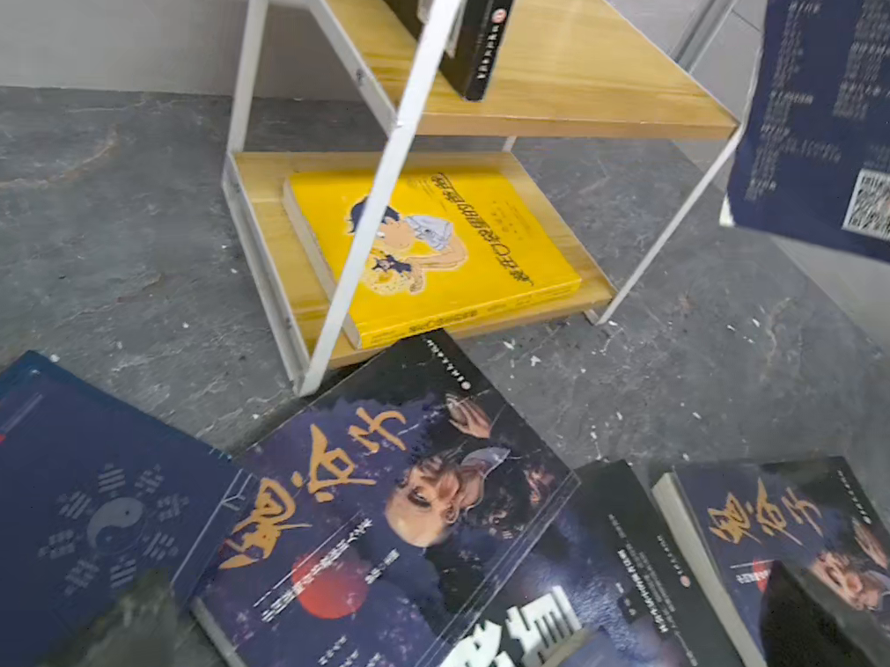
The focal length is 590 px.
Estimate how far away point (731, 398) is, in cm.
55.5
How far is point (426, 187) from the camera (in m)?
0.500
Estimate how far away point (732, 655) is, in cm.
36.5
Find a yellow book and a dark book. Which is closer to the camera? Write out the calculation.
Yellow book: at (462, 261), depth ≈ 45.8 cm
Dark book: at (415, 488), depth ≈ 34.4 cm
Depths: 34.4 < 45.8
Closer: dark book
